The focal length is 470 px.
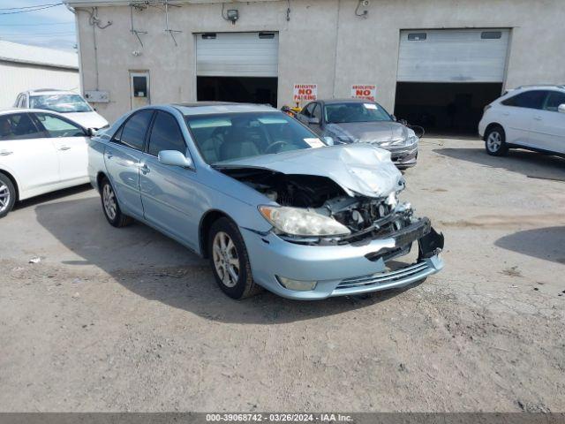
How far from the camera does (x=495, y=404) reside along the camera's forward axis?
2713 mm

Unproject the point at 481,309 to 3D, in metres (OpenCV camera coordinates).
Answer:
(1.61, 0.79, 3.78)

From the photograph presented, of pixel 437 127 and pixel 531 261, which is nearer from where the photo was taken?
pixel 531 261

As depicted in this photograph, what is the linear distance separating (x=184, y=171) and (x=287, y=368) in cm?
212

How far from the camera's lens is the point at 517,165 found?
1040cm

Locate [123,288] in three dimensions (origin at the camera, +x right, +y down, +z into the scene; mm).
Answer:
(-1473, 706, 4316)

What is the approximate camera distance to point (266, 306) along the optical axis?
3877mm

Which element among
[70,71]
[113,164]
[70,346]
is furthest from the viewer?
[70,71]

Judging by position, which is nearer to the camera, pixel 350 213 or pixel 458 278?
pixel 350 213

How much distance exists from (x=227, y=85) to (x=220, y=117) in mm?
21049

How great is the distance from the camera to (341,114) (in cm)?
1020

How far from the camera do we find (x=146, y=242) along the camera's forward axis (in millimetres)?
5602

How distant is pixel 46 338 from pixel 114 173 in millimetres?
2696

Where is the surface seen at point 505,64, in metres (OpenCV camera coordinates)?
(7.31, -4.85, 15.31)

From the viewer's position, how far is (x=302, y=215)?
3541mm

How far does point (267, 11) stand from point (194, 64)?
3.48 m

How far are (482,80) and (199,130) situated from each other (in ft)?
46.2

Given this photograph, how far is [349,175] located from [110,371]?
7.43 ft

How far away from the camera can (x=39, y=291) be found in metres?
4.30

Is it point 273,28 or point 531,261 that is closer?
point 531,261

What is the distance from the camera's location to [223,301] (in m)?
3.99

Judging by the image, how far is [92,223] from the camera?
6.48m

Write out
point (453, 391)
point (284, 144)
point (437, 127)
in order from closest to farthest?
point (453, 391), point (284, 144), point (437, 127)
